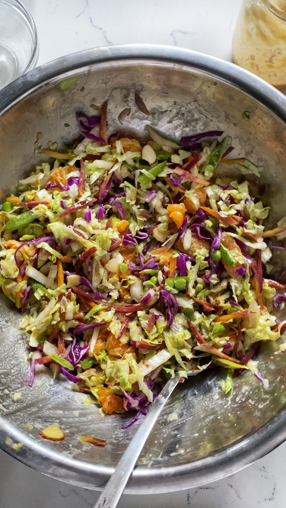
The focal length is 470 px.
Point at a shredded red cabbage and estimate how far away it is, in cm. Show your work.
Pixel: (198, 137)
Edge pixels: (179, 142), (223, 130)
Size in the image = sqrt((223 - 179)^2 + (142 - 130)^2) = 46 px
Physical size: about 4.7 cm
Distance = focal length * physical size / size in the image = 470 * 4.7 / 46 = 48.0 cm
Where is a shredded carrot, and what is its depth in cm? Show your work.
Pixel: (222, 216)
Edge pixels: (199, 207), (237, 222)
Size in the image = sqrt((237 - 199)^2 + (222 - 207)^2) = 41 px
Physical size: about 4.2 cm
Distance = focal length * physical size / size in the image = 470 * 4.2 / 41 = 48.1 cm
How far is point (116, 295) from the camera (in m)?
0.48
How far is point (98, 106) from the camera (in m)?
0.48
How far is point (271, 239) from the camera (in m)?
0.49
